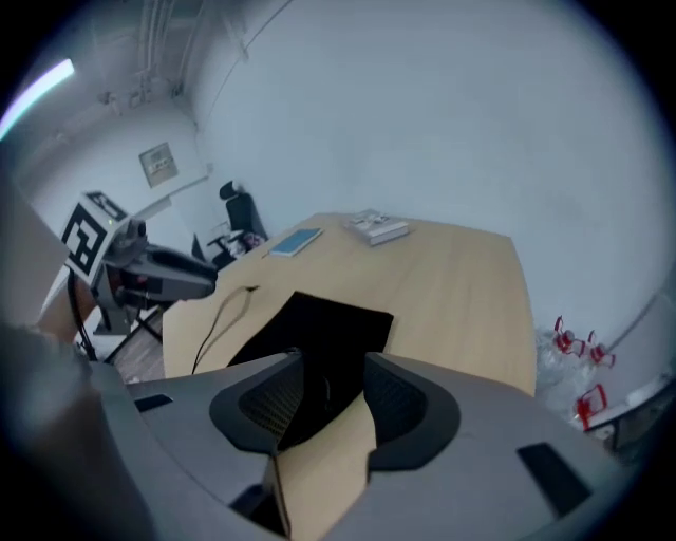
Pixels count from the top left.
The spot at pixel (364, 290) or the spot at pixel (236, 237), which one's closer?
the spot at pixel (364, 290)
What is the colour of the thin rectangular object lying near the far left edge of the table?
Blue
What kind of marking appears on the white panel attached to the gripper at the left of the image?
A black-and-white square marker pattern
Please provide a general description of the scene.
The photograph is a wide-angle view of a light wooden table set against a plain white wall, with a grey gripper with black finger pads in the foreground. A black piece of material, a dark cable, a flat rectangular item and a box-like object rest on the table, and a second gripper is visible at the left. An office chair and a framed picture appear in the background, while red-handled objects are visible at the right.
